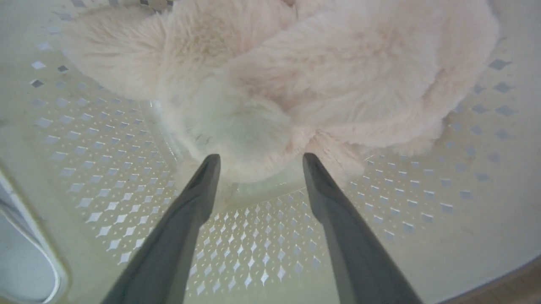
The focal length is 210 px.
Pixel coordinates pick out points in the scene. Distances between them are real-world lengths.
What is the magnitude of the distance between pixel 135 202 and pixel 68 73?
11.6 centimetres

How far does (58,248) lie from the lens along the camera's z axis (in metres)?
0.127

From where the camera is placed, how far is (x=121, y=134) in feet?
0.631

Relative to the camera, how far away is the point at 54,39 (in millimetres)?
129

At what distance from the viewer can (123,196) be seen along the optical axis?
0.176 meters

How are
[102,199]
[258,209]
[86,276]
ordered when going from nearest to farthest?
[86,276], [102,199], [258,209]

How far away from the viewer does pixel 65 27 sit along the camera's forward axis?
12.6cm

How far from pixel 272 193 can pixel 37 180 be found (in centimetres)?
19.6

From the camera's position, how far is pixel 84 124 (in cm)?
16.5

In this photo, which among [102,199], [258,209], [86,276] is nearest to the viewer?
[86,276]

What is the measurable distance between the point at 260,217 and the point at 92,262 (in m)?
0.138

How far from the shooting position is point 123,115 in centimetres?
19.8

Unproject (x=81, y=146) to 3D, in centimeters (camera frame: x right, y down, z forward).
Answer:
(-14.8, 0.0, 16.0)

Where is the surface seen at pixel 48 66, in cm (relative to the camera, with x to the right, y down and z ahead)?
(-15.3, -5.6, 13.6)

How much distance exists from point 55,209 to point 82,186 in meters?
0.022

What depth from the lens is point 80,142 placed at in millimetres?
159

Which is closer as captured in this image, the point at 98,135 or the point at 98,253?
the point at 98,253

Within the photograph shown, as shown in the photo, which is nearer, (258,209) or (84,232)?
(84,232)

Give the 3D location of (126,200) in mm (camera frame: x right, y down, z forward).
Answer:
(-123, 47, 177)

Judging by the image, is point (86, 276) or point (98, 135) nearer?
point (86, 276)

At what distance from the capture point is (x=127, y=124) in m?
0.201

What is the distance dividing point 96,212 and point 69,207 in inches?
0.71

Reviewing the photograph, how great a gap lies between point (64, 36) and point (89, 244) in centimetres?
14.3
